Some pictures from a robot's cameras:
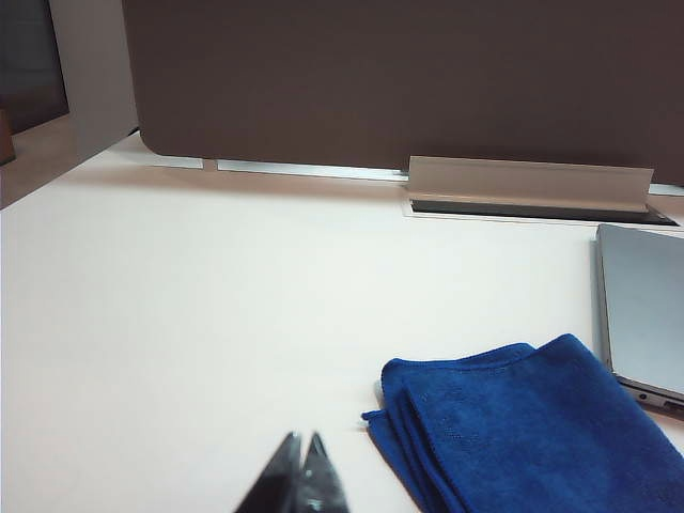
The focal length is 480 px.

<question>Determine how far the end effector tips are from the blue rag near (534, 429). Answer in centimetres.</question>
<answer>25.4 centimetres</answer>
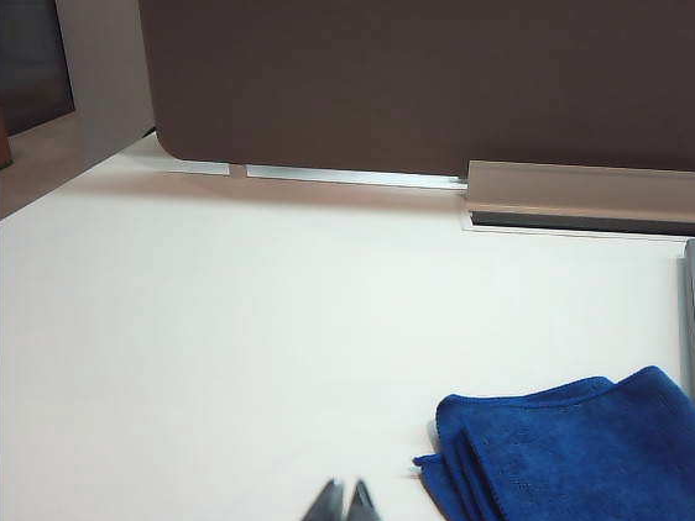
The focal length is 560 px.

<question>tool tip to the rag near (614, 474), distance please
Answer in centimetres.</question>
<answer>25.5 centimetres</answer>
